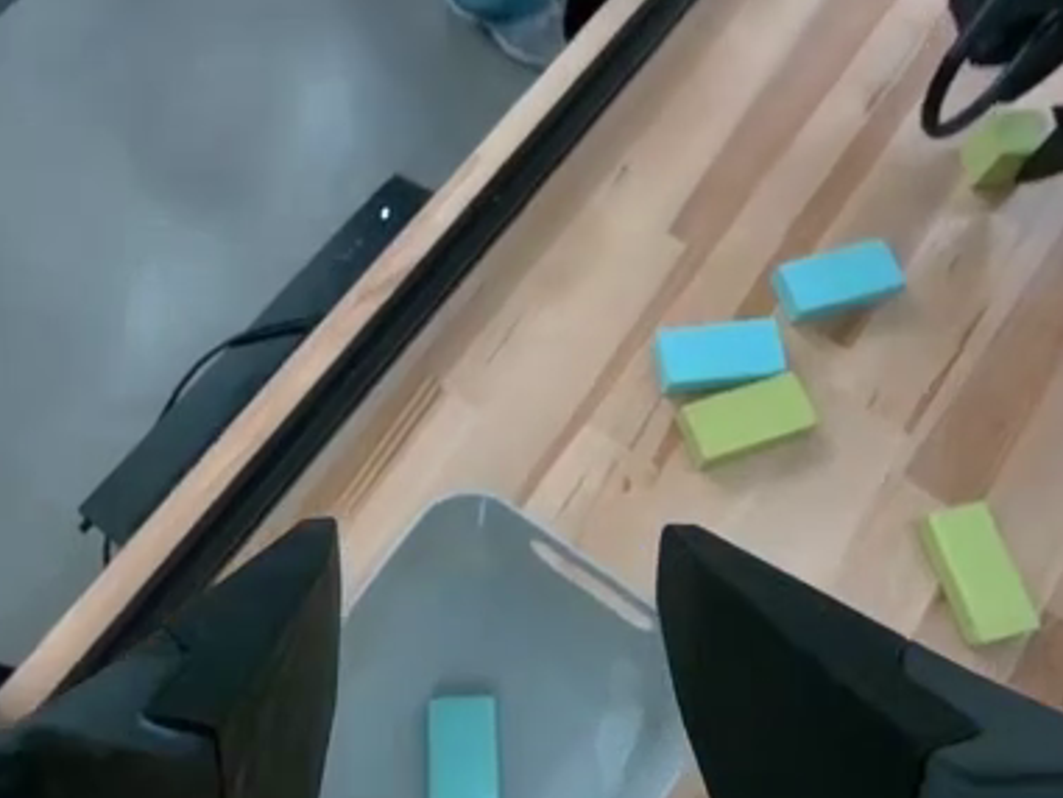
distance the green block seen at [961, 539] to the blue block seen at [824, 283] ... 142 millimetres
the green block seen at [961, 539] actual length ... 59 millimetres
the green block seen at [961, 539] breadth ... 34 millimetres
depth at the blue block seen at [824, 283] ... 466 millimetres
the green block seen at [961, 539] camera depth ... 419 millimetres
